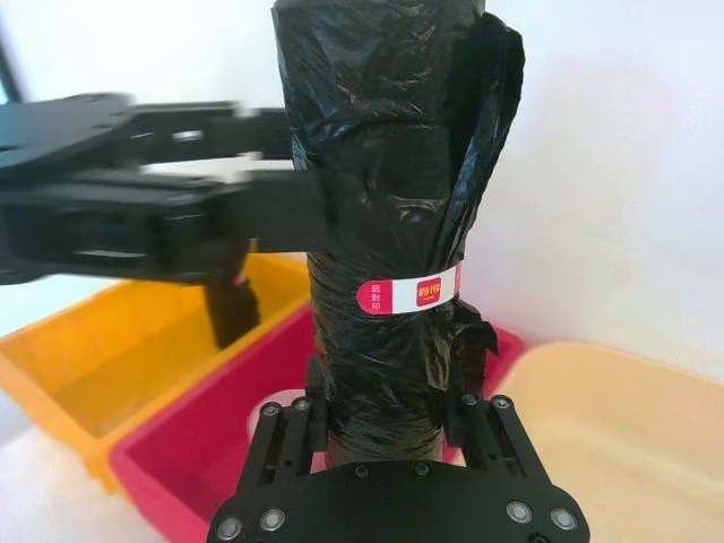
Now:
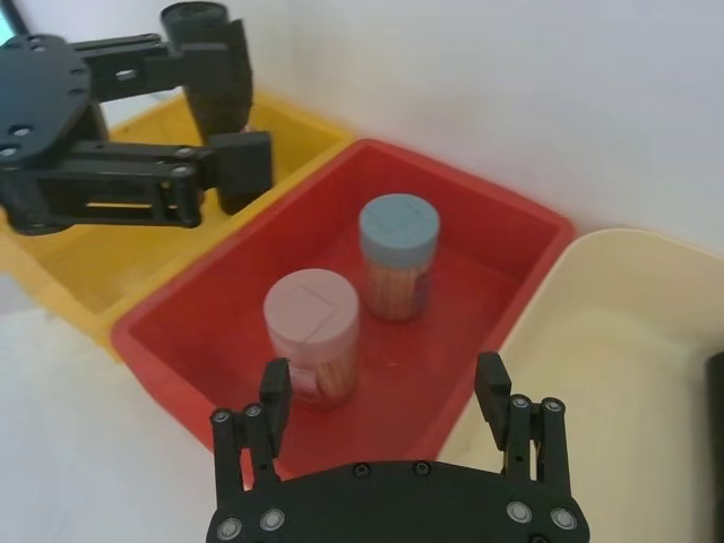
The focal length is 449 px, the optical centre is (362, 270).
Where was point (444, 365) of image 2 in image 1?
hidden
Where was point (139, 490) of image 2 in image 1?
out of view
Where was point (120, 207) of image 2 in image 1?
moved
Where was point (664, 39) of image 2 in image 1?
[557, 193]
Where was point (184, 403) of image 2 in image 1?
[172, 517]
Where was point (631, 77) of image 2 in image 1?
[542, 220]
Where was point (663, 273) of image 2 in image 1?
[608, 379]
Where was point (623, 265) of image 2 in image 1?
[573, 374]
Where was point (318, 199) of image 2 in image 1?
[302, 331]
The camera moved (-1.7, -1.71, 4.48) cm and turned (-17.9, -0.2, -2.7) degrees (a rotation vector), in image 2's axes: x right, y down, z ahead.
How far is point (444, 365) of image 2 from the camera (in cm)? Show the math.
Same point in image 1: hidden, so can't triangulate
Estimated depth ≈ 30.4 cm
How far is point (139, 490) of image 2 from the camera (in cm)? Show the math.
Same point in image 1: out of view, so can't triangulate
Estimated depth ≈ 25.4 cm
